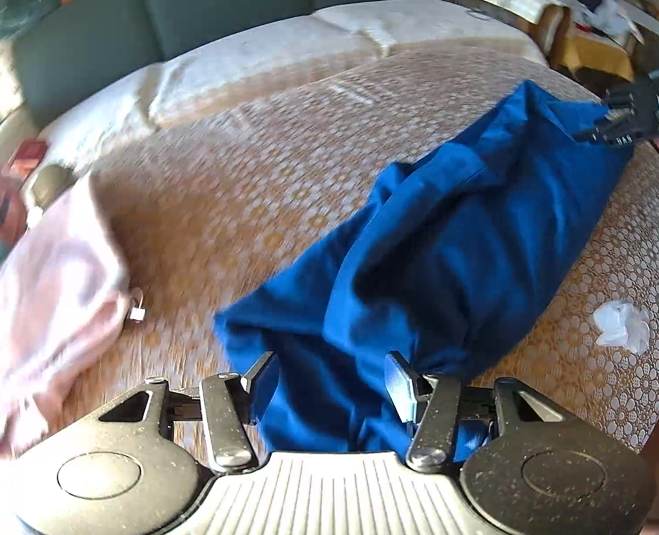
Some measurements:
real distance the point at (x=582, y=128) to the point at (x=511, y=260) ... 294 mm
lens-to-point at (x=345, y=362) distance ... 230 mm
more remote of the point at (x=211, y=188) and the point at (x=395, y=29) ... the point at (x=395, y=29)
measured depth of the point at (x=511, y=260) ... 235 mm
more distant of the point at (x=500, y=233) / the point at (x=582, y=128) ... the point at (x=582, y=128)
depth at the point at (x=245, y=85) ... 689 mm
